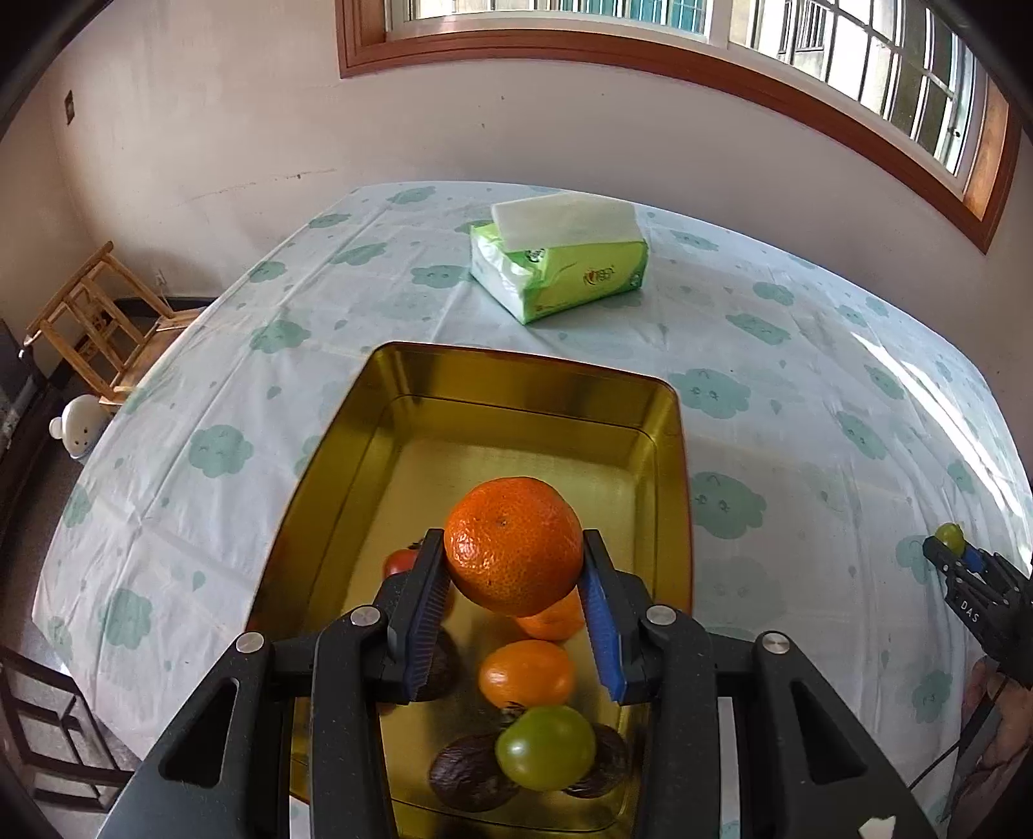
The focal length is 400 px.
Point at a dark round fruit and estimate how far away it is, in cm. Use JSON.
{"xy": [468, 779], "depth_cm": 11.0}
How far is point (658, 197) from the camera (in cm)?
64.3
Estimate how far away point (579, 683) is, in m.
0.161
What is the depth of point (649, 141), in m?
0.558
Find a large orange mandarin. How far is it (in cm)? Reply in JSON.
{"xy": [511, 534], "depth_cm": 9.9}
